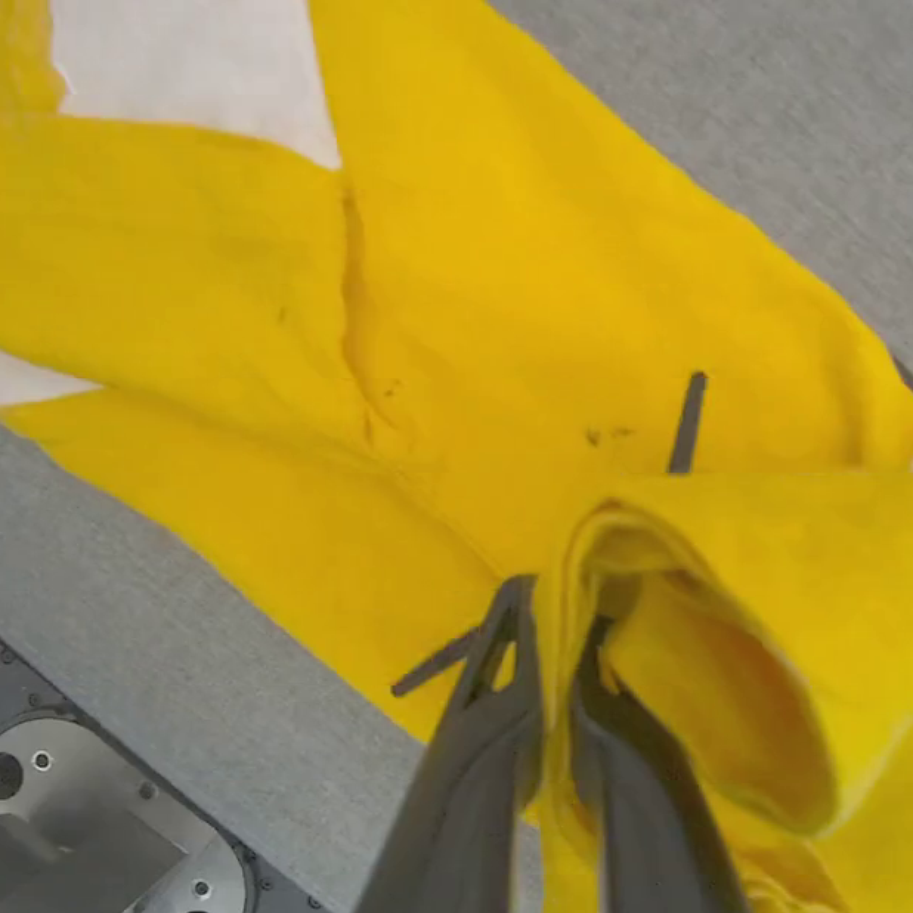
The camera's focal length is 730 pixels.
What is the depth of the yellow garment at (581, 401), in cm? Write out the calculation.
Physical span ≈ 14.1 cm
Edges: (344, 677), (740, 217)
Span in the image = sqrt((740 - 344)^2 + (677 - 217)^2) = 607 px
Depth = focal length * physical span / span in the image = 730 * 14.1 / 607 = 17.0 cm
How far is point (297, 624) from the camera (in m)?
0.181
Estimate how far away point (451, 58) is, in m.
0.158
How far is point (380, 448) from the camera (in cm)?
16.5
